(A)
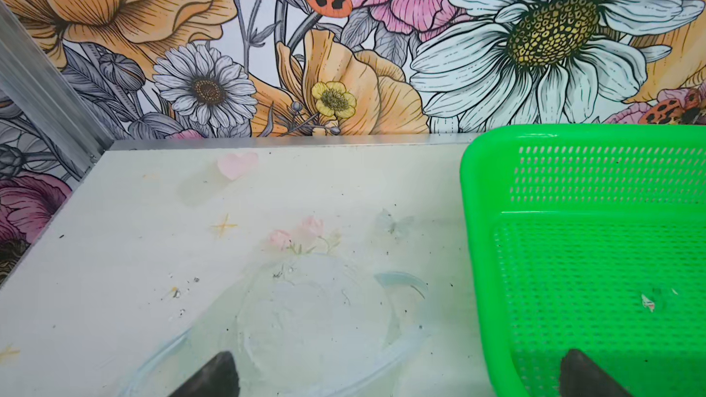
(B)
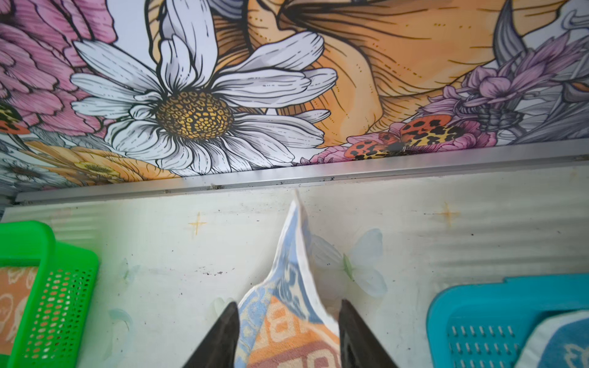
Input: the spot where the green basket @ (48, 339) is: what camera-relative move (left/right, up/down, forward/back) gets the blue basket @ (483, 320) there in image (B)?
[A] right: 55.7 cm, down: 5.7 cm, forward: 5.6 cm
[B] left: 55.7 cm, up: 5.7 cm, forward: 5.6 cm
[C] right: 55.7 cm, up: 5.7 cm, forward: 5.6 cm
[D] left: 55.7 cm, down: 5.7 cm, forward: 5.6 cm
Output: D
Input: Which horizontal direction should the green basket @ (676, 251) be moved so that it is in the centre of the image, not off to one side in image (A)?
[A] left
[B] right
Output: A
